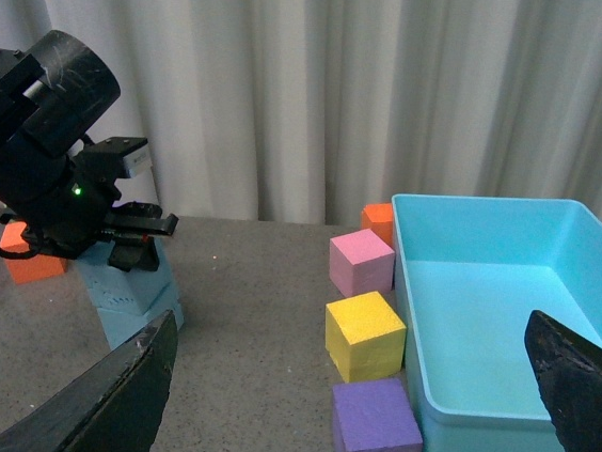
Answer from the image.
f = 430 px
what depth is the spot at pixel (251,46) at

0.599 m from the camera.

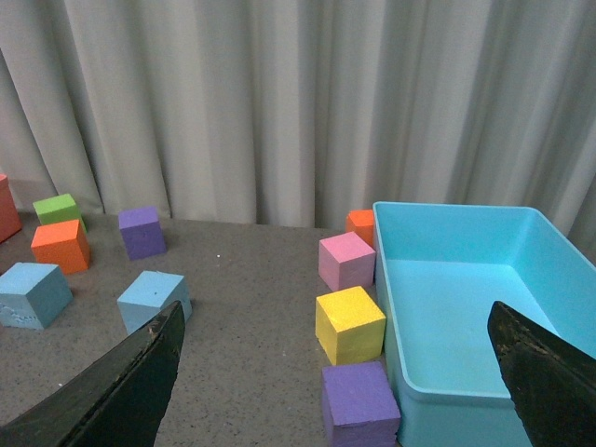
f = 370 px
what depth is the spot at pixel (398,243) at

0.589 m from the camera.

